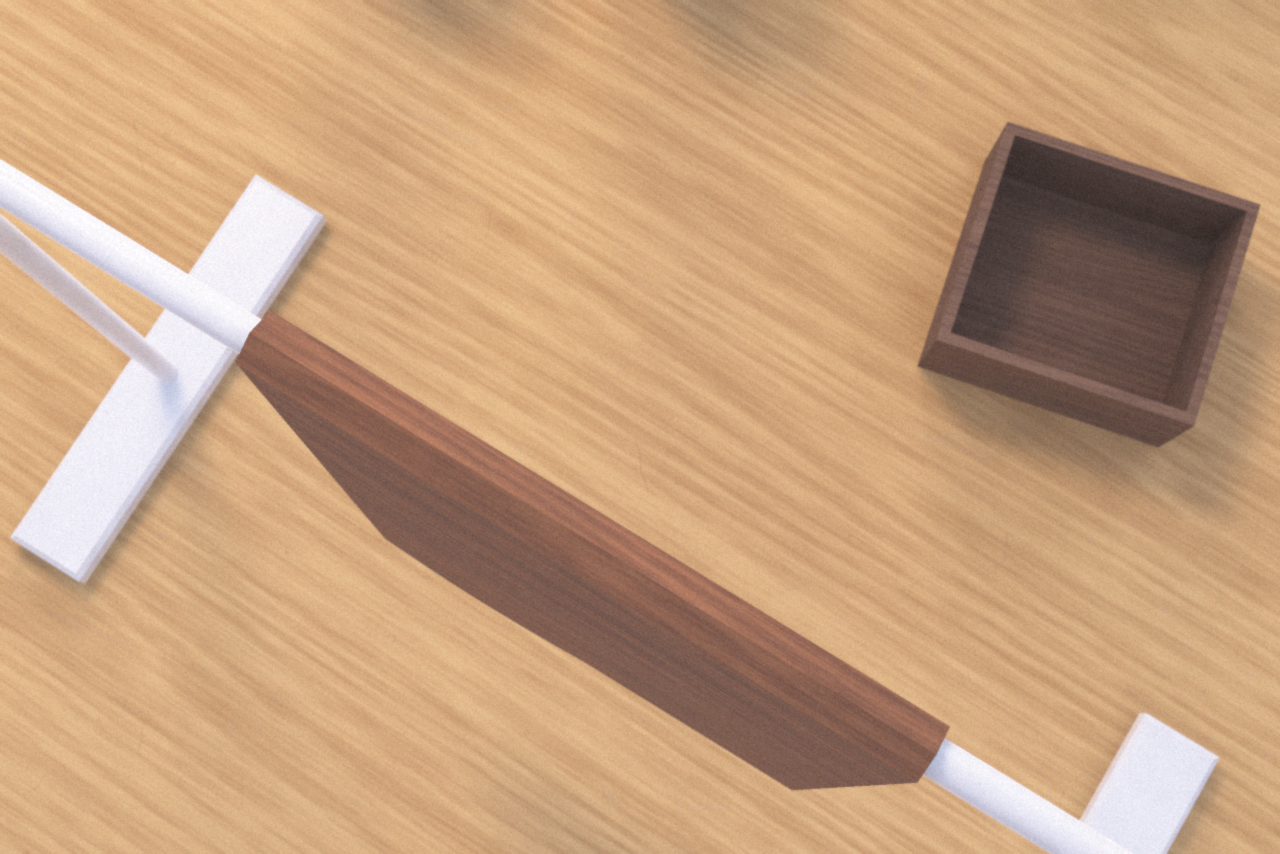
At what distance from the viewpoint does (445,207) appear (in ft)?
2.360

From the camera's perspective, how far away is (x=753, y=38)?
2.399ft

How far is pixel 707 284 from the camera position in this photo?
0.714 meters

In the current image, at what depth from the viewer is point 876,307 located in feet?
2.339

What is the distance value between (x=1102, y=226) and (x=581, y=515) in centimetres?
41.5

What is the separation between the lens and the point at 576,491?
2.299 ft

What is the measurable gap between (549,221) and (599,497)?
10.7 centimetres

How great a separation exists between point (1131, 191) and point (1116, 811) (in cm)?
22.2

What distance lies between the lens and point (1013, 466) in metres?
0.703

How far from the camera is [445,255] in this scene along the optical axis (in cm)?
71.6

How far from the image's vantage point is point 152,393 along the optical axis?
69.4cm

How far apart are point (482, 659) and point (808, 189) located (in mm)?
214

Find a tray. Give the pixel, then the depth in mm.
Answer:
[1090,286], 712 mm

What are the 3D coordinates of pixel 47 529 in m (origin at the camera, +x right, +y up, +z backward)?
(-0.213, -0.037, -0.686)

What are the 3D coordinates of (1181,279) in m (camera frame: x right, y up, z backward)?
(0.202, 0.055, -0.712)

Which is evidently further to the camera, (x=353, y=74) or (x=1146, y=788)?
(x=353, y=74)

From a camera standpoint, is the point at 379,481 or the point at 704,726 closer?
the point at 379,481
